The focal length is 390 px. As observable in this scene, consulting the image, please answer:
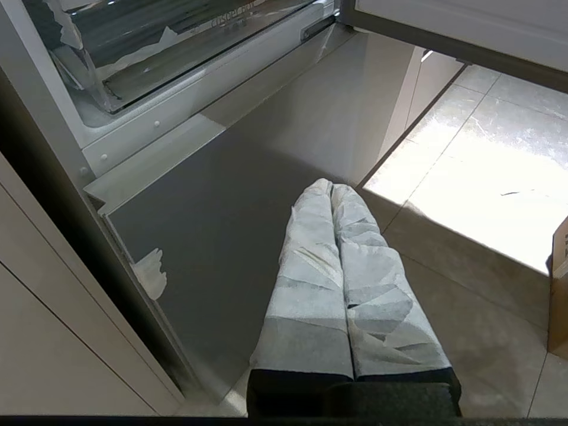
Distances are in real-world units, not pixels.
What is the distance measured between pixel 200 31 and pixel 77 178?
24.4 cm

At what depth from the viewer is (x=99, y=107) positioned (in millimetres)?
440

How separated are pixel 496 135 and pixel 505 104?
263mm

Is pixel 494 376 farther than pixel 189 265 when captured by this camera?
Yes

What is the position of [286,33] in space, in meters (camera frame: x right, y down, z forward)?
(0.005, -0.292, 0.627)

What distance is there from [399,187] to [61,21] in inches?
49.58

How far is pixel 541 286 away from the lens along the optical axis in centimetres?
116.7

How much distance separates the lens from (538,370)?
1.00 metres

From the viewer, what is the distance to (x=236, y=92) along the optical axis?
56.6cm

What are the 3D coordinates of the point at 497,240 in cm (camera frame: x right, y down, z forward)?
(72.8, 9.4, 128.1)

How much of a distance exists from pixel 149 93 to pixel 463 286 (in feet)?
3.51

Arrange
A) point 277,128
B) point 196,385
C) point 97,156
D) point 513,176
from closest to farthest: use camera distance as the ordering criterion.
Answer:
point 97,156, point 277,128, point 196,385, point 513,176

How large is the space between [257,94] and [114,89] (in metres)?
0.20

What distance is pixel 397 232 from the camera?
4.298 feet

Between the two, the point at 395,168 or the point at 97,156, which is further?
the point at 395,168

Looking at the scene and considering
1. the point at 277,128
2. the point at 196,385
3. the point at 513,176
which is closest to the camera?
the point at 277,128

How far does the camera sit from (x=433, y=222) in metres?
1.34

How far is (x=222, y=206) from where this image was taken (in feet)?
1.95

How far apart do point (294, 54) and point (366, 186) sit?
0.88 meters

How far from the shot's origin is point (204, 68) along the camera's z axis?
52.7cm

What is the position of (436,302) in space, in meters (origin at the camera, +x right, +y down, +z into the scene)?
(0.461, 0.270, 1.141)

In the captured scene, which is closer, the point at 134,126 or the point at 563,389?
the point at 134,126

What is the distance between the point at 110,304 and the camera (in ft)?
2.04
